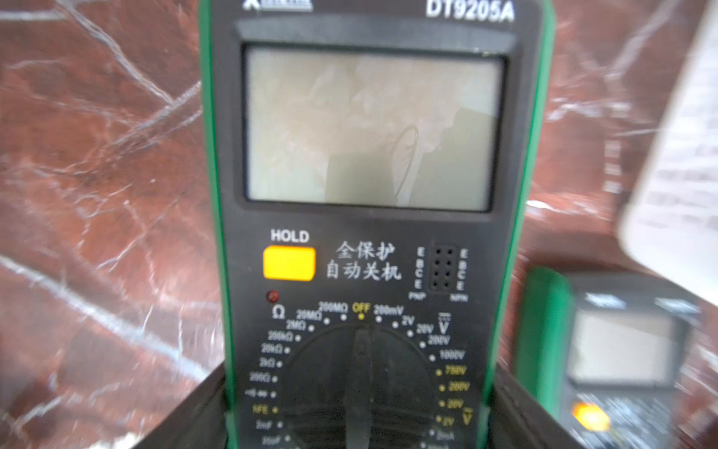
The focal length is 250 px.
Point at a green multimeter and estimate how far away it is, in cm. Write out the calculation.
Position in the image: (375, 105)
Opposite edges: (216, 224), (520, 224)
Span in pixels = 520 − 216 = 304 px
Real span ≈ 7.8 cm
Distance = focal length × real span / span in pixels = 250 × 7.8 / 304 = 6.4 cm
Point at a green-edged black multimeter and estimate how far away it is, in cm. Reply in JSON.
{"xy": [607, 326], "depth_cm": 12.8}
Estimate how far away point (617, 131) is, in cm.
14.0
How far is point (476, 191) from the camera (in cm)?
6.4
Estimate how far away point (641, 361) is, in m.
0.132
